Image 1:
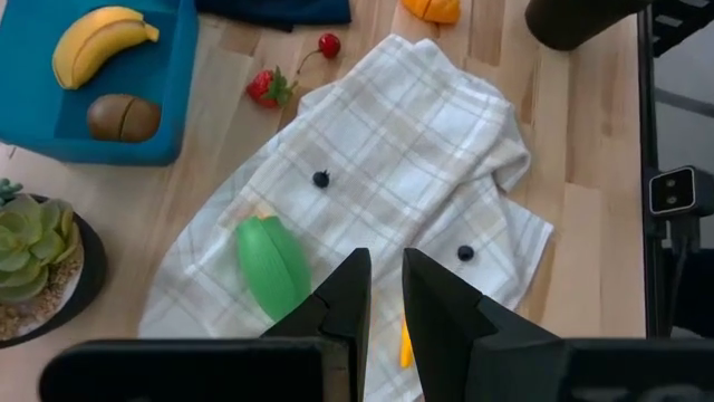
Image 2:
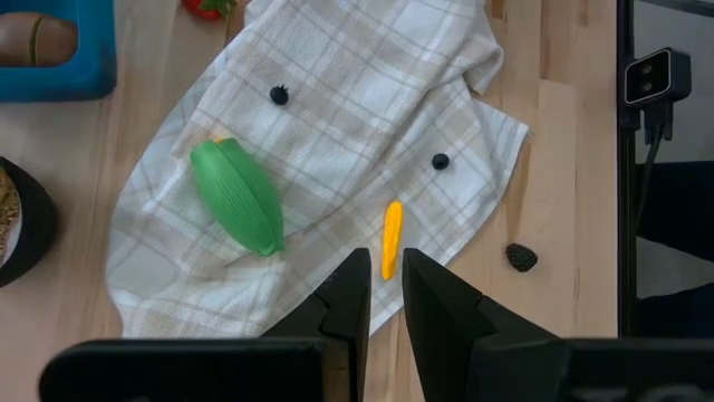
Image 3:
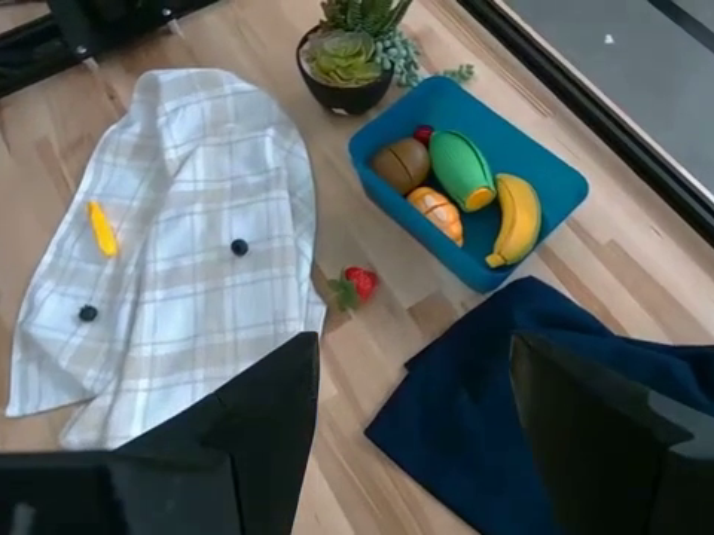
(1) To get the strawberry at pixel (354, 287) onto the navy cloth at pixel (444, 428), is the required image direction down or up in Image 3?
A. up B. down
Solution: B
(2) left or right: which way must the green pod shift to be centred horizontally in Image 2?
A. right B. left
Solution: A
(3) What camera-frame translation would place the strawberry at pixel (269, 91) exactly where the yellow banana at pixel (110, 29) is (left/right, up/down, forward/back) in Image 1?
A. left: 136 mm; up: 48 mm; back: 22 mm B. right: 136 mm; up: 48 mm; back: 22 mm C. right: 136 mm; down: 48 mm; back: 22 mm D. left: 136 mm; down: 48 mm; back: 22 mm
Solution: A
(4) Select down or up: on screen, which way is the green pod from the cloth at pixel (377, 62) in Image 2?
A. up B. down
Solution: B
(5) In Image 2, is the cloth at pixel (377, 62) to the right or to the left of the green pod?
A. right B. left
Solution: A
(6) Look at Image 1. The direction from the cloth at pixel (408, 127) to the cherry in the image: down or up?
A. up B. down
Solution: A
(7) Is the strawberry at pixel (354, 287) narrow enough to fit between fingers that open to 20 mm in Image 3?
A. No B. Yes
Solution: A
